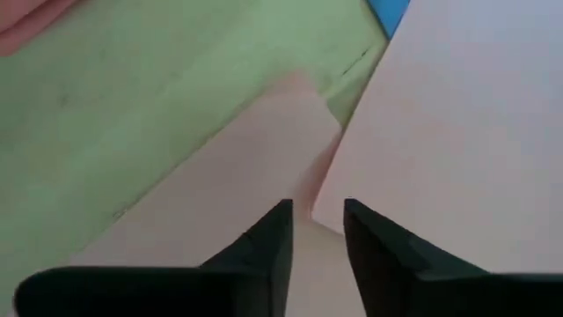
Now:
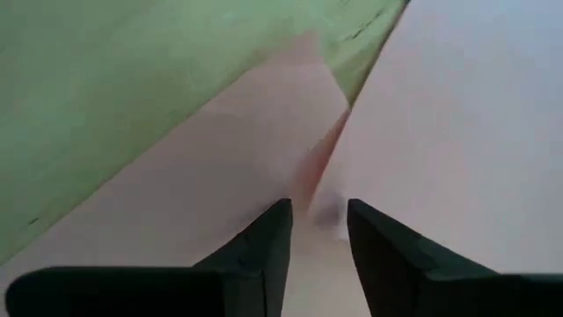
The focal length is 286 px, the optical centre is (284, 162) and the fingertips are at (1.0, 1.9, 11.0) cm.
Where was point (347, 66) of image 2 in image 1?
[338, 97]
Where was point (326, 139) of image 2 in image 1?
[323, 154]
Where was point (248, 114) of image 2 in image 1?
[257, 135]
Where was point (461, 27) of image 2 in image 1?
[442, 57]
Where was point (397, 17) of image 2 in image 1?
[380, 54]
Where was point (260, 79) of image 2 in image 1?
[266, 109]
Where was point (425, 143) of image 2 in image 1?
[417, 157]
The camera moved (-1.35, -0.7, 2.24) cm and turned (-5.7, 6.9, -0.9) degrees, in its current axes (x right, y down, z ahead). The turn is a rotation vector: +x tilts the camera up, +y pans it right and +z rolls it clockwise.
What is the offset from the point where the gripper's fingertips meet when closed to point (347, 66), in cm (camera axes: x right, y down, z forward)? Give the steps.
Match in image 1: (338, 97)
Lens distortion: small
Without the rotation = (338, 97) rotated by (5.7, -6.9, 0.9) degrees = (305, 68)
Disparity in x = 305 - 347 = -42 px
Pixels from centre = 305 - 284 = 21 px
Depth = (focal length × move right - pixels from centre × move ahead) / disparity = (286 × (-1.35) - 21 × 2.24) / (-42) = (-386.1 - 47.04) / (-42) = -433.14 / (-42) = 10.3 cm
Right of the camera = (x - centre x) × depth / focal length = (347 - 284) × 10.3 / 286 = 2.3 cm
Down from the camera = (y - centre y) × depth / focal length = (66 - 162) × 10.3 / 286 = -3.5 cm
From the fingertips = (right, down, depth) - fingertips = (2.3, -3.5, 10.3) - (1.0, 1.9, 11.0) = (1.3, -5.4, -0.7) cm
Between the fingers? no
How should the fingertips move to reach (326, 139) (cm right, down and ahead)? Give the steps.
Match in image 1: (323, 154)
Lens distortion: small
Without the rotation = (323, 154) rotated by (5.7, -6.9, 0.9) degrees = (289, 126)
Disparity in x = 289 - 326 = -37 px
Pixels from centre = 289 - 284 = 5 px
Depth = (focal length × move right - pixels from centre × move ahead) / disparity = (286 × (-1.35) - 5 × 2.24) / (-37) = (-386.1 - 11.2) / (-37) = -397.3 / (-37) = 10.7 cm
Right of the camera = (x - centre x) × depth / focal length = (326 - 284) × 10.7 / 286 = 1.6 cm
Down from the camera = (y - centre y) × depth / focal length = (139 - 162) × 10.7 / 286 = -0.9 cm
From the fingertips = (right, down, depth) - fingertips = (1.6, -0.9, 10.7) - (1.0, 1.9, 11.0) = (0.6, -2.8, -0.3) cm
Between the fingers? no
